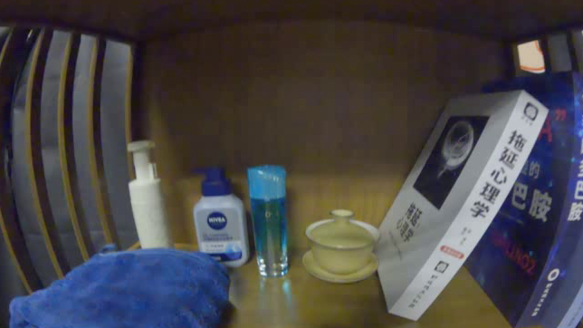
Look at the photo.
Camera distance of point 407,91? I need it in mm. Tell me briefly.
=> 357 millimeters.
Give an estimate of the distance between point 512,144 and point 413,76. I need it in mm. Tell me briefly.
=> The distance is about 202 millimeters.
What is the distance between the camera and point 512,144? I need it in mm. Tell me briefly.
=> Its depth is about 184 millimeters.
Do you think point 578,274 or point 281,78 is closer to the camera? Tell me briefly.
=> The closer one is point 578,274.
